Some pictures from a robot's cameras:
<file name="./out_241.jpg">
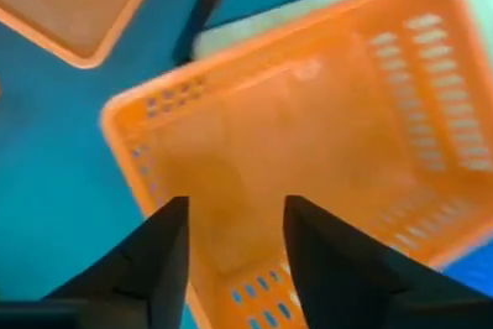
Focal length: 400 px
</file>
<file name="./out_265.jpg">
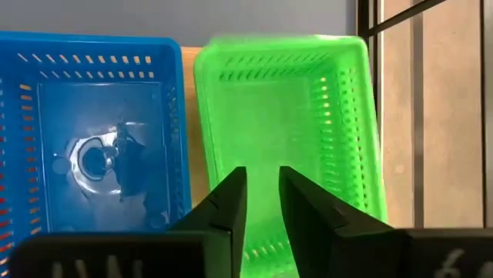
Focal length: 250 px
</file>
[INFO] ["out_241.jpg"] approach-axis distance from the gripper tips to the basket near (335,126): 13.9 centimeters
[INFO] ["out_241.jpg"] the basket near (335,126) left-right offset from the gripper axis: right: 6.6 centimeters
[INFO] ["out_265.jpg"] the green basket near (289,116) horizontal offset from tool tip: right: 3.0 centimeters
